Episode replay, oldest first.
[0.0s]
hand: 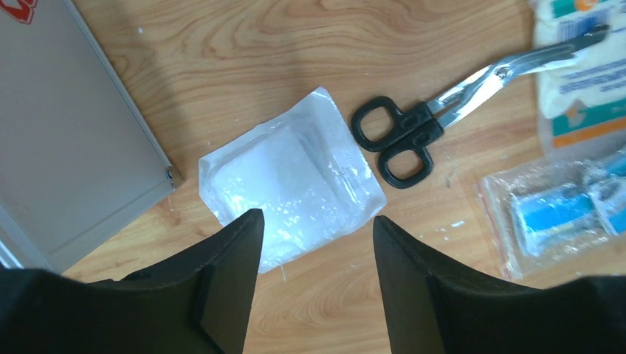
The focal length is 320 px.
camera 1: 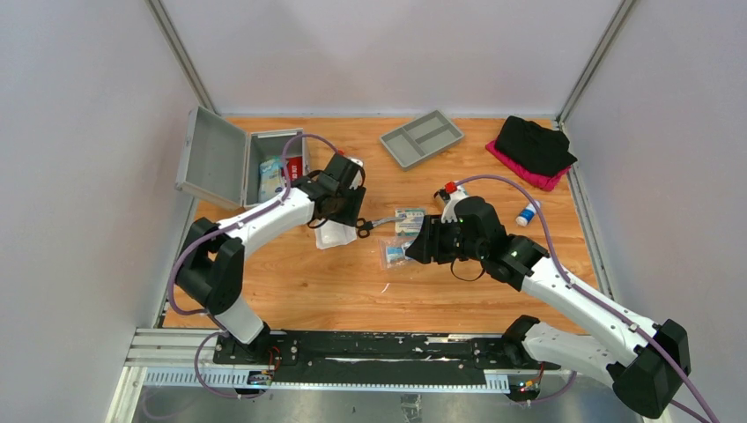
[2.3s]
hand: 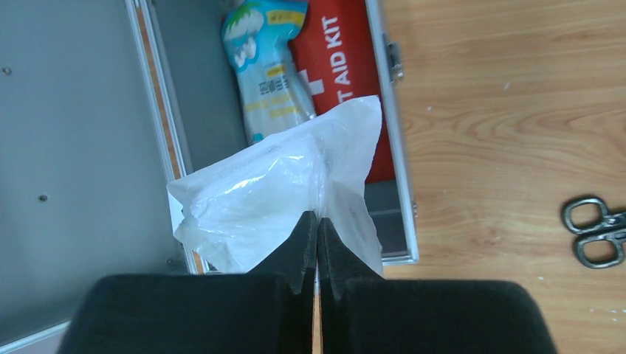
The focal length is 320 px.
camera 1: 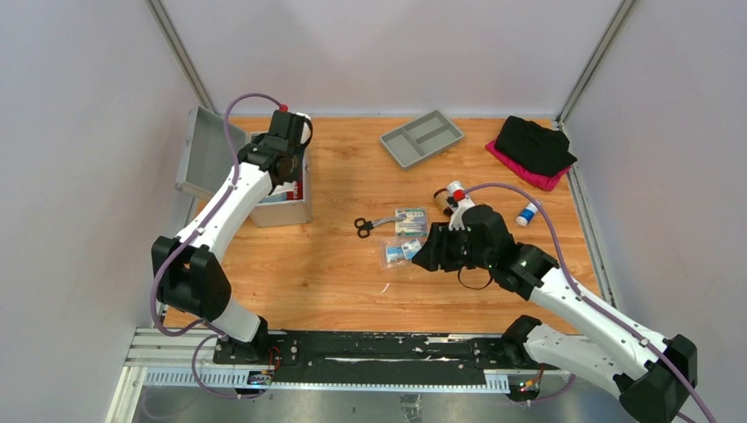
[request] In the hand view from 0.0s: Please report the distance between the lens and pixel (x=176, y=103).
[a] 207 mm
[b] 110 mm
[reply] [a]
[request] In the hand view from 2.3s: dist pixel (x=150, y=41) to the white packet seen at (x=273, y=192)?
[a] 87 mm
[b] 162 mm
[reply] [b]
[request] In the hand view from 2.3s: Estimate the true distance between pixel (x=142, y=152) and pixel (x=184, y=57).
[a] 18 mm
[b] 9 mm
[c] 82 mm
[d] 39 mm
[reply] [c]
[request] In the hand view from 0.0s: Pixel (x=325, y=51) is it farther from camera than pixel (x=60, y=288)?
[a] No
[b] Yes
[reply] [b]
